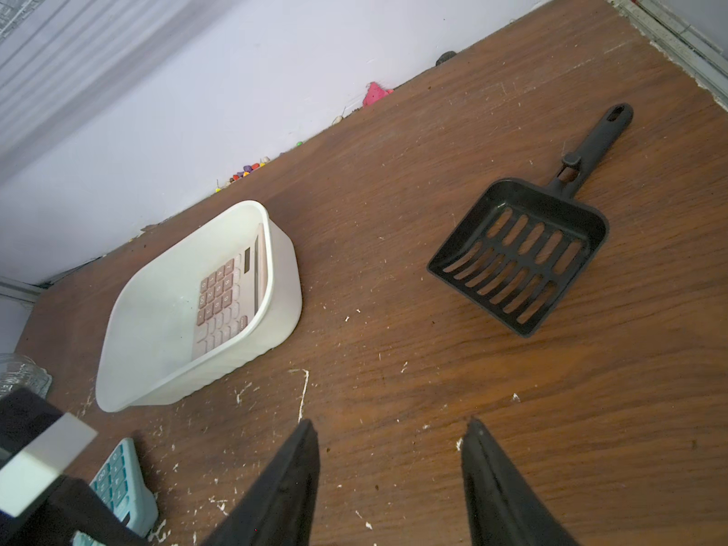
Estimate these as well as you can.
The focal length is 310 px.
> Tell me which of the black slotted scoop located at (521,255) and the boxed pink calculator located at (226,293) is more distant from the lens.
the boxed pink calculator
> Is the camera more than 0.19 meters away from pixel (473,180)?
yes
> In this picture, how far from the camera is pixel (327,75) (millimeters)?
431 millimeters
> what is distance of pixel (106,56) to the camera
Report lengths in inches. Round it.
16 inches
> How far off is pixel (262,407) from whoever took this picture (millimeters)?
327 millimeters
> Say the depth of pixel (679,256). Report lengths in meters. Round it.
0.21 meters
